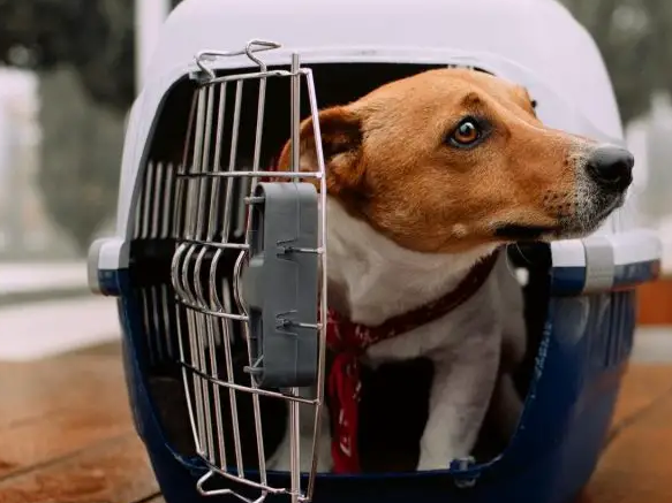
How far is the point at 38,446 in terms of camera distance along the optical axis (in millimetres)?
1859

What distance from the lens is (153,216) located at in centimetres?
137

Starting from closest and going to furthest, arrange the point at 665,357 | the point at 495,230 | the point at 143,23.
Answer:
the point at 495,230 < the point at 143,23 < the point at 665,357

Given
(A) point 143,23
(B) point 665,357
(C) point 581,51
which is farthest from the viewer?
(B) point 665,357

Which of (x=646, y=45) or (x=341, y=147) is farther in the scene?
(x=646, y=45)

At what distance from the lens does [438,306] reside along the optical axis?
1215mm

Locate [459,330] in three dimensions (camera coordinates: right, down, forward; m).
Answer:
(0.11, 0.07, 1.24)

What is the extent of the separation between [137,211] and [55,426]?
89cm

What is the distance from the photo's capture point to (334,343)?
1.22 meters

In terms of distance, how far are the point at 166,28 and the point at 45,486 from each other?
0.59 meters

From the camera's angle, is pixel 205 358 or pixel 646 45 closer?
pixel 205 358

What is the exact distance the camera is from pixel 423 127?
1082mm

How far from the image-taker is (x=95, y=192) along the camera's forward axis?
149 inches

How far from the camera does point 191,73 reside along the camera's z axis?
115 centimetres

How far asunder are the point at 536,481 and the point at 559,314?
0.15m

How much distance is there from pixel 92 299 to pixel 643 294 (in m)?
1.56

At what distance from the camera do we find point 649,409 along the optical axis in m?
2.14

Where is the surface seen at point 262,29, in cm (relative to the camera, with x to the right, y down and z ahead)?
(-6, -19, 118)

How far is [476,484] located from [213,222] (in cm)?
31

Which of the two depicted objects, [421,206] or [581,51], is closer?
[421,206]

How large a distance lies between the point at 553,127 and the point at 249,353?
0.36m

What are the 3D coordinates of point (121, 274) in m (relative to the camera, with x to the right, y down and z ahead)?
(-0.19, 0.02, 1.23)

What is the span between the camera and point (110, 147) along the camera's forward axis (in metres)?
3.87
